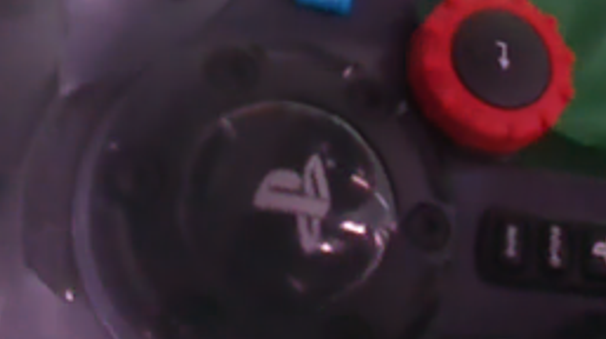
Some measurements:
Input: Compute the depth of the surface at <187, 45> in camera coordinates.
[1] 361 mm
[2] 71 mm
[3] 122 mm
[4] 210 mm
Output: 4
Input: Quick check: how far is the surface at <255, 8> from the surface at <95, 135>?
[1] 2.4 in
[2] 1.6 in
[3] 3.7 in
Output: 2
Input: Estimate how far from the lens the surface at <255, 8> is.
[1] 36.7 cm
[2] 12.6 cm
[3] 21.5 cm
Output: 3
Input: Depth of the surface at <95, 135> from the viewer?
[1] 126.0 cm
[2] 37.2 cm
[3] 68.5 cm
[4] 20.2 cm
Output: 4
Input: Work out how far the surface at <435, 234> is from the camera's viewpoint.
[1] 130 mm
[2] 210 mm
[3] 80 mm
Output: 2
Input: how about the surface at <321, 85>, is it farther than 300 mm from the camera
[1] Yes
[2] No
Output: 2
